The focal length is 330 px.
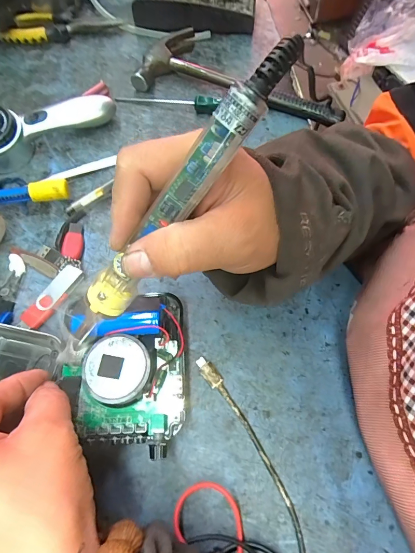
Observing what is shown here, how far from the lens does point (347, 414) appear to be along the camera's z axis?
26.3 cm

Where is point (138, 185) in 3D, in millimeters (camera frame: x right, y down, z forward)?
(-36, -47, 172)

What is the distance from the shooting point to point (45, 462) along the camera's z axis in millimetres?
165

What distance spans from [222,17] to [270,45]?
0.072m

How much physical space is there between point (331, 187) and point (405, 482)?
17.1 cm

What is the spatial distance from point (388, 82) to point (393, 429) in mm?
1467

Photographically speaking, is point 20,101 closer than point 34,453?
No

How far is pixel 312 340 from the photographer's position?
28.6 cm

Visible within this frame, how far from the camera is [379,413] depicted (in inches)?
7.37

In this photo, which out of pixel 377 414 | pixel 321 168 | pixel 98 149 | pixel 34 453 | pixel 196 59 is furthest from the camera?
pixel 196 59

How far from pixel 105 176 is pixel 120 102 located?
0.109 m

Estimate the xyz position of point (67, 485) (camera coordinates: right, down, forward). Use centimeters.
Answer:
(-6.8, 10.2, 16.3)

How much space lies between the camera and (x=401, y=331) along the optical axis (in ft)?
0.612

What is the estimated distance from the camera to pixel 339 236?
0.220 metres

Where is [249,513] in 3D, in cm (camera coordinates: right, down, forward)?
(3.0, 16.9, 23.9)

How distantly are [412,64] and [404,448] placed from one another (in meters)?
1.478

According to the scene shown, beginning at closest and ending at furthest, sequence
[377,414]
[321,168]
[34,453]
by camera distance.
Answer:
[34,453] < [377,414] < [321,168]

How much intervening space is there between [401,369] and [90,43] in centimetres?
52.1

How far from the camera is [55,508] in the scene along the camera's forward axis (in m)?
0.153

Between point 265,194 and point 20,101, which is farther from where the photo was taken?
point 20,101

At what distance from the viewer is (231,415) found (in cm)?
26.3

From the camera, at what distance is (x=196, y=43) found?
17.31 inches

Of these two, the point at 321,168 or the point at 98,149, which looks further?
the point at 98,149
